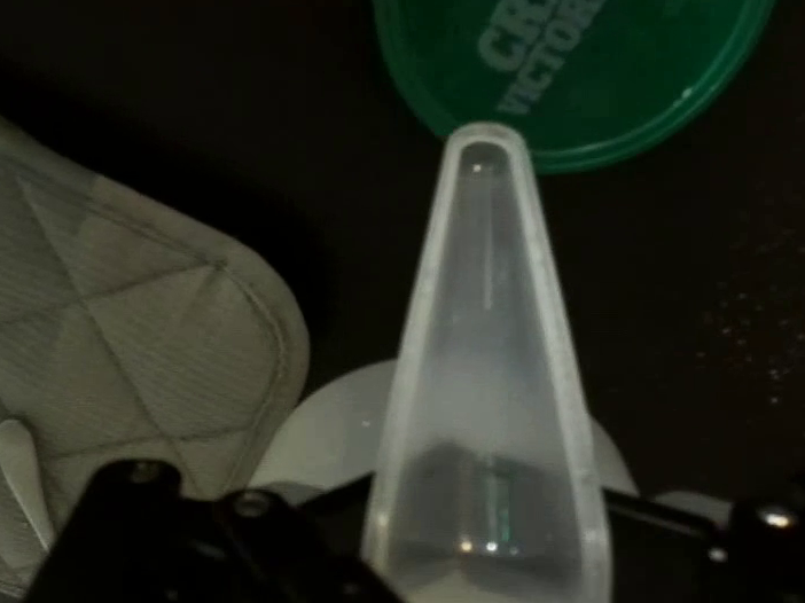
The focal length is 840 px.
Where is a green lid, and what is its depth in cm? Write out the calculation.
Position in the image: (575, 61)
Edges: (389, 72), (737, 72)
Apparent size = 737 − 389 = 348 px
Physical size ≈ 8.0 cm
Depth = focal length × physical size / apparent size = 840 × 8.0 / 348 = 19.3 cm
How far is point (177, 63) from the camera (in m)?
0.222
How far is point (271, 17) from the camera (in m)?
0.210
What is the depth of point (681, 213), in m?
0.217
